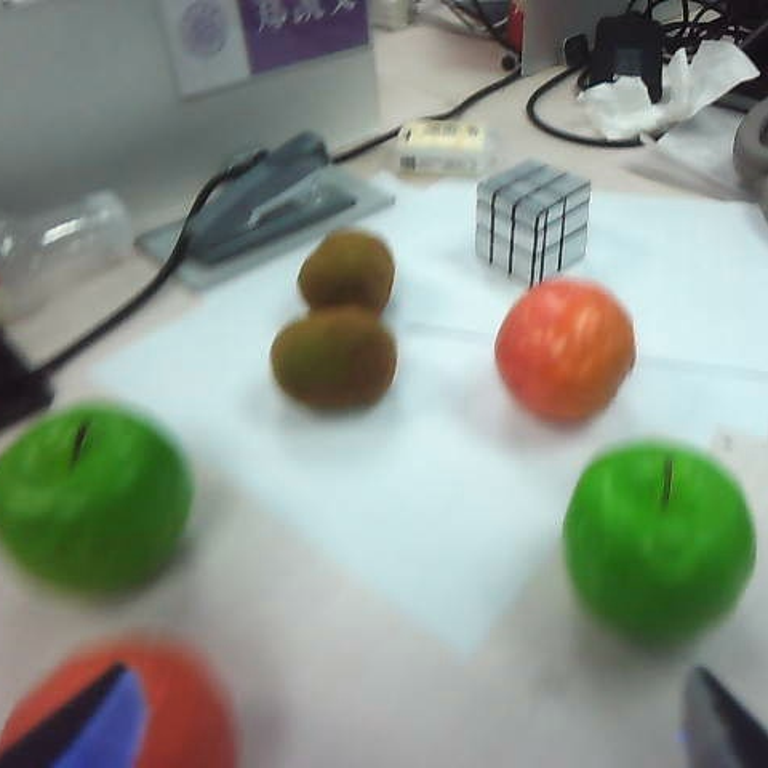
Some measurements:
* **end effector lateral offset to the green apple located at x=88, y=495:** Left: 0.15 metres
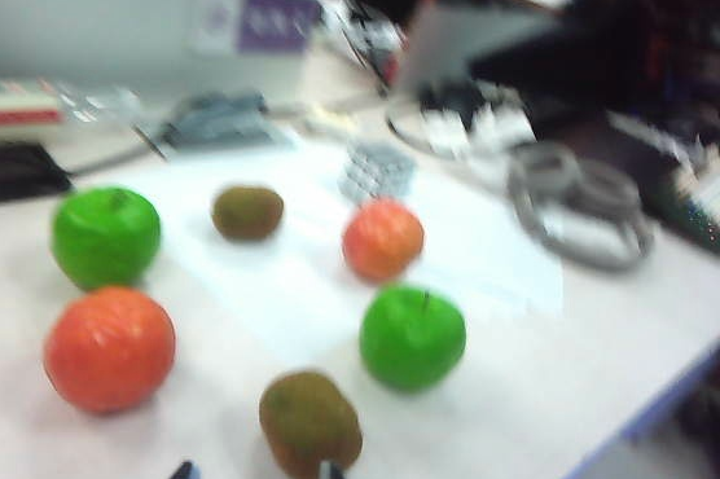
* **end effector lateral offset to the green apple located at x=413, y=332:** Right: 0.07 metres
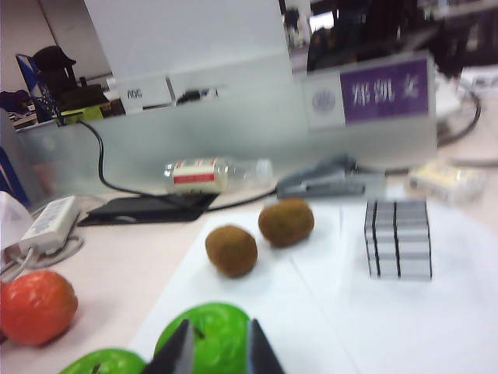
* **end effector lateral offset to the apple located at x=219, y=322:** Left: 0.02 metres
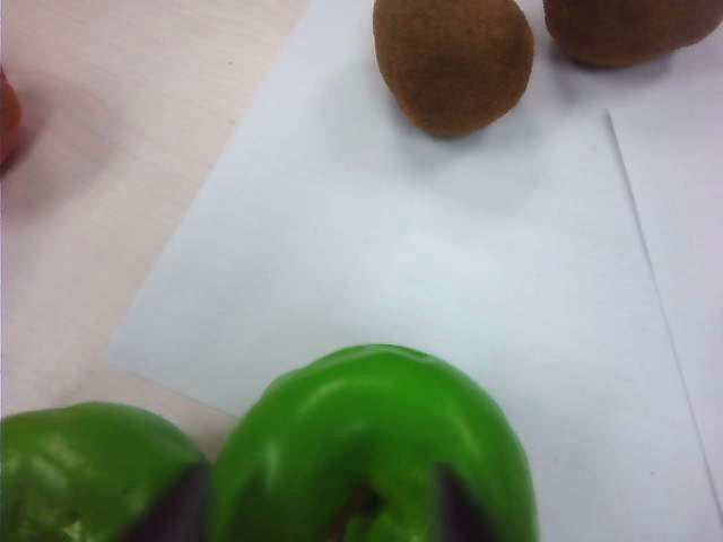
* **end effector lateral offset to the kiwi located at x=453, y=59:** Right: 0.04 metres
